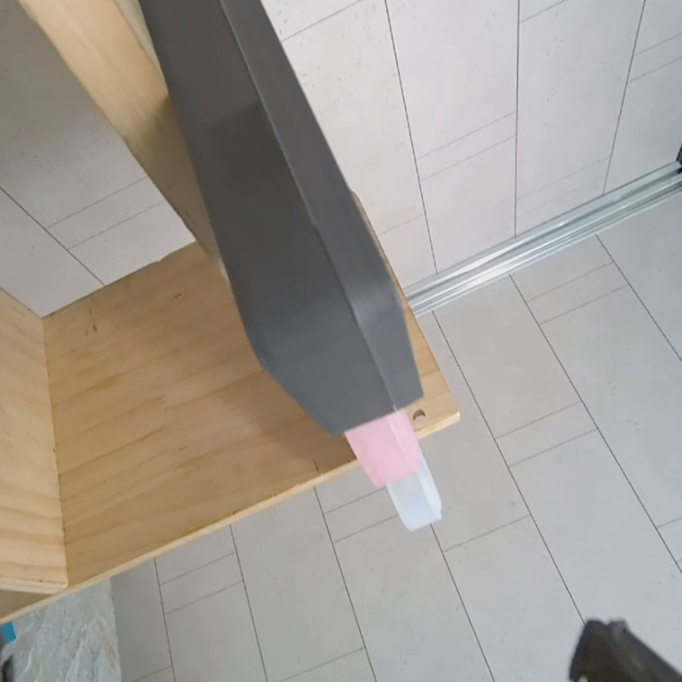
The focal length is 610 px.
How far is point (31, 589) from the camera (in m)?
0.381
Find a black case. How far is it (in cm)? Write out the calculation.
Location: (257, 132)
Edge pixels: (179, 125), (294, 71)
Apparent size = sqrt((294 - 179)**2 + (125 - 71)**2) = 127 px
Physical size ~ 2.8 cm
Depth = focal length * physical size / apparent size = 610 * 2.8 / 127 = 13.4 cm
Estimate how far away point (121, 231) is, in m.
0.630
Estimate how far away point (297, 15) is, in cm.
50.8
